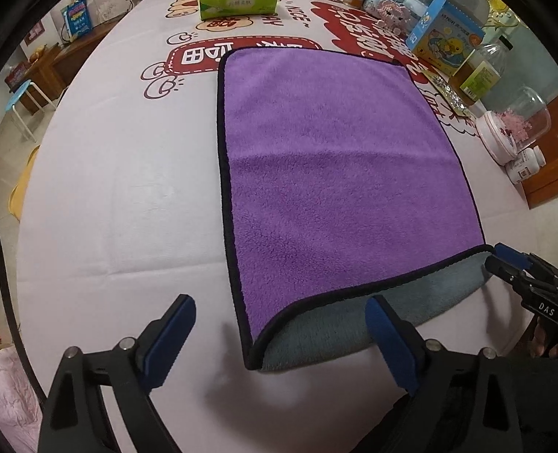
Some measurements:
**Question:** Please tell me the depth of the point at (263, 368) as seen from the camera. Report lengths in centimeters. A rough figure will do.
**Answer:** About 12 cm.

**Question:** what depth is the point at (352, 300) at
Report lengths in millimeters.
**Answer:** About 147 mm.

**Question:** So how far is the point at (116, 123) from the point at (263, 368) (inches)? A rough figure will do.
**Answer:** About 10 in.

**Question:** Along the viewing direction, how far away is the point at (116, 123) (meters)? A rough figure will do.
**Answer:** About 0.17 m.

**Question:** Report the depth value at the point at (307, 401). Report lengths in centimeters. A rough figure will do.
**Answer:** About 13 cm.

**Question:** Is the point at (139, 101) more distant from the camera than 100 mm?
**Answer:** Yes.

